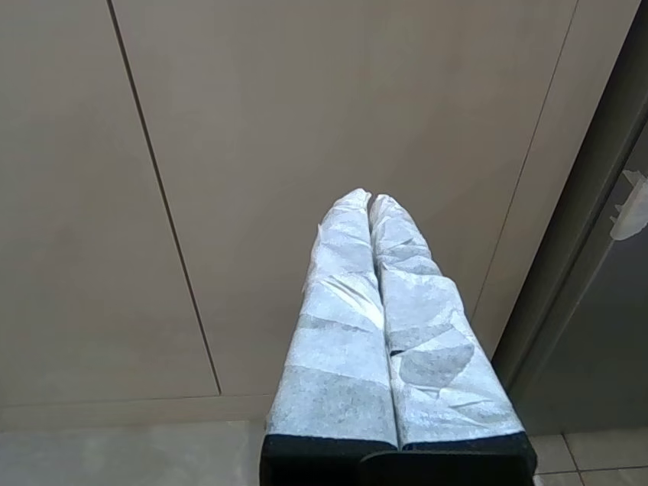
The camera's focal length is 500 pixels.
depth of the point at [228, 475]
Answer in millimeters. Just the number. 970
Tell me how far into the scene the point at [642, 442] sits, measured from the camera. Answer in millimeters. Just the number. 1014
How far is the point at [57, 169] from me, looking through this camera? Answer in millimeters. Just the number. 573
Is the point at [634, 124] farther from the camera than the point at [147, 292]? nope
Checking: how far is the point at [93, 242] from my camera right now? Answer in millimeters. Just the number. 660
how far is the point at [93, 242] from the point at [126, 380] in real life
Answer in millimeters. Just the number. 357
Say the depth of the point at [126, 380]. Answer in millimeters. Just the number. 908
